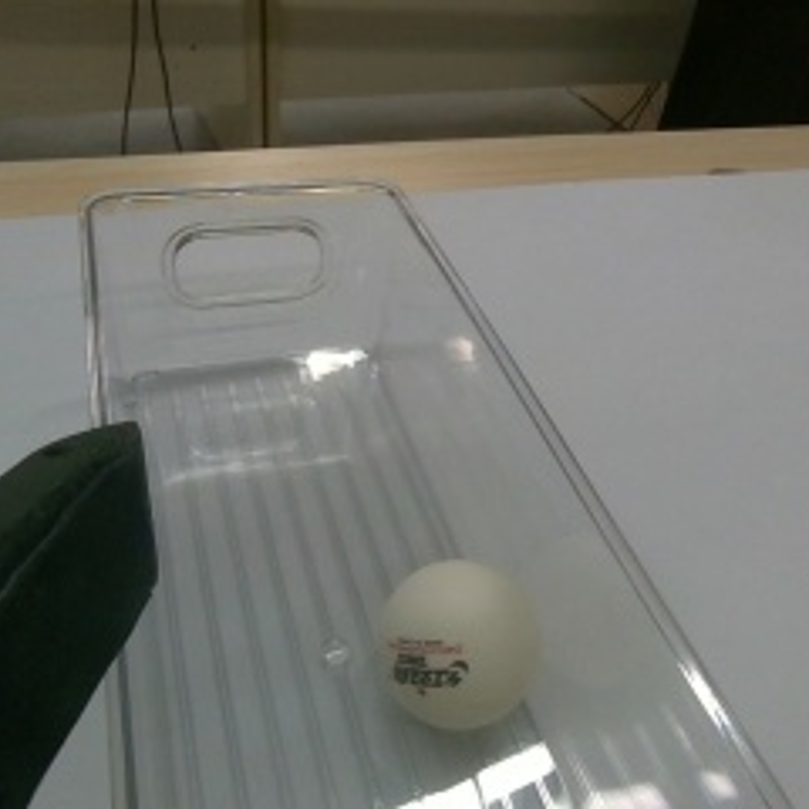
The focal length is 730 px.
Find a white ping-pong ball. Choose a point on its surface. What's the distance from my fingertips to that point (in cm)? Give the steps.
Where the fingertips would meet: pixel (477, 453), depth: about 11.4 cm
White ping-pong ball: pixel (456, 645), depth: about 16.5 cm
Forward = object depth - fingertip depth = 16.5 - 11.4 = 5.1 cm
Right of the fingertips: about 0.0 cm
Down from the fingertips: about 4.7 cm
Total distance = sqrt(forward^2 + right^2 + down^2) = sqrt(5.1^2 + 0.0^2 + 4.7^2) = 6.9 cm
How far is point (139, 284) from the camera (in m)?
0.24
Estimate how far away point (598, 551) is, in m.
0.16
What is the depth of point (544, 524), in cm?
18.6
